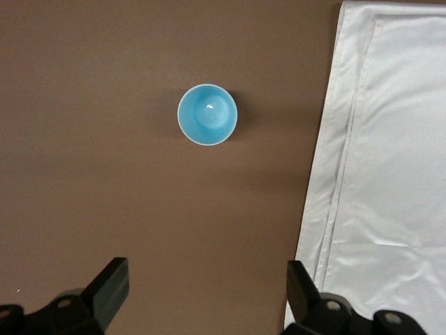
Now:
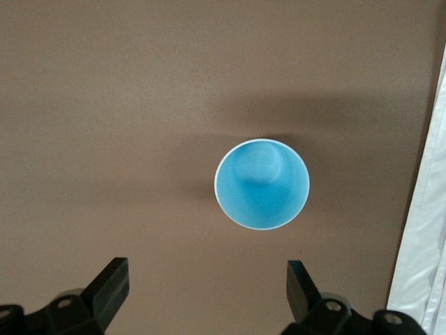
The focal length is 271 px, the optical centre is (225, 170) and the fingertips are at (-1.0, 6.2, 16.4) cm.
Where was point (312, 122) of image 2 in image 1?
[249, 82]
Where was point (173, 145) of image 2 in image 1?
[153, 96]
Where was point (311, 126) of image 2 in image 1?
[248, 85]
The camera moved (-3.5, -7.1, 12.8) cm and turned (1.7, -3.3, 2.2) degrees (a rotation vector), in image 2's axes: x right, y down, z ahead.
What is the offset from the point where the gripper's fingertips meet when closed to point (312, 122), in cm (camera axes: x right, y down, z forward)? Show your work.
In image 1: (249, 82)
Lens distortion: small
Corrected for the turn = (249, 82) rotated by (-1.7, 3.3, -2.2) degrees = (261, 89)
Parallax in x = 261 - 312 = -51 px
Pixels from centre = 261 - 225 = 36 px
Depth = (focal length * move right - pixels from centre * move ahead) / parallax = (271 * (-3.5) - 36 * 12.8) / (-51) = (-948.5 - 460.8) / (-51) = -1409.3 / (-51) = 27.6 cm
Right of the camera = (x - centre x) * depth / focal length = (312 - 225) * 27.6 / 271 = 8.9 cm
Down from the camera = (y - centre y) * depth / focal length = (122 - 170) * 27.6 / 271 = -4.9 cm
From the fingertips = (right, down, depth) - fingertips = (8.9, -4.9, 27.6) - (-1.0, 6.2, 16.4) = (9.9, -11.1, 11.2) cm
Would the fingertips close on that exact spot? no
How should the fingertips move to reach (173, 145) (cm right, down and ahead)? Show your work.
In image 1: (153, 96)
Lens distortion: small
Corrected for the turn = (153, 96) rotated by (-1.7, 3.3, -2.2) degrees = (167, 108)
Parallax in y = 108 - 145 = -37 px
Pixels from centre = 108 - 170 = -62 px
Depth = (focal length * move down - pixels from centre * move ahead) / parallax = (271 * (-7.1) - (-62) * 12.8) / (-37) = (-1924.1 - (-793.6)) / (-37) = -1130.5 / (-37) = 30.6 cm
Right of the camera = (x - centre x) * depth / focal length = (173 - 225) * 30.6 / 271 = -5.9 cm
Down from the camera = (y - centre y) * depth / focal length = (145 - 170) * 30.6 / 271 = -2.8 cm
From the fingertips = (right, down, depth) - fingertips = (-5.9, -2.8, 30.6) - (-1.0, 6.2, 16.4) = (-4.9, -9.0, 14.2) cm
Would the fingertips close on that exact spot? no
